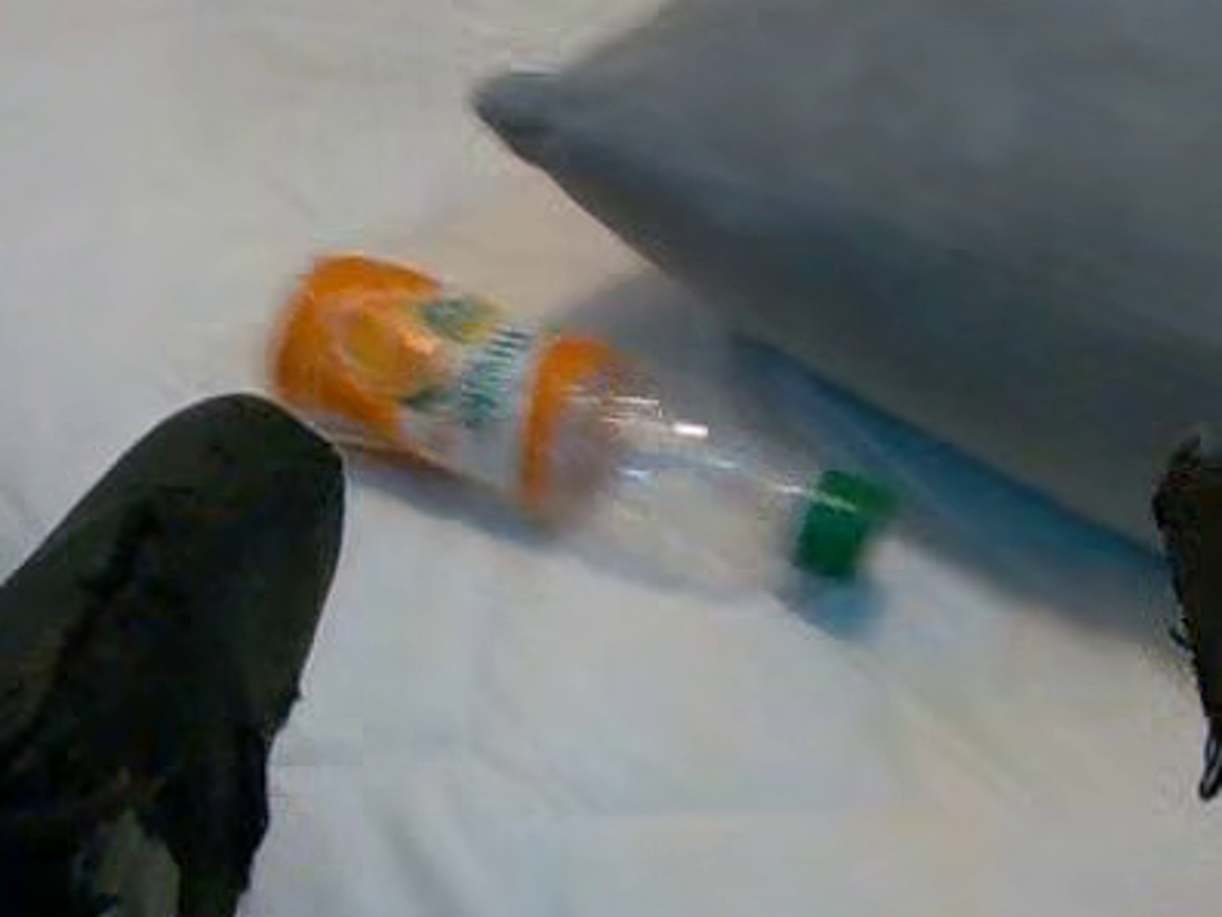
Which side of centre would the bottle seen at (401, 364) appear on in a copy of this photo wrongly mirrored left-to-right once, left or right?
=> right
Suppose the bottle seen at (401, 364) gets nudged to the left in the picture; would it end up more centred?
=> no
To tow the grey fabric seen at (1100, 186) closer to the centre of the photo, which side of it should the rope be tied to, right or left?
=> left
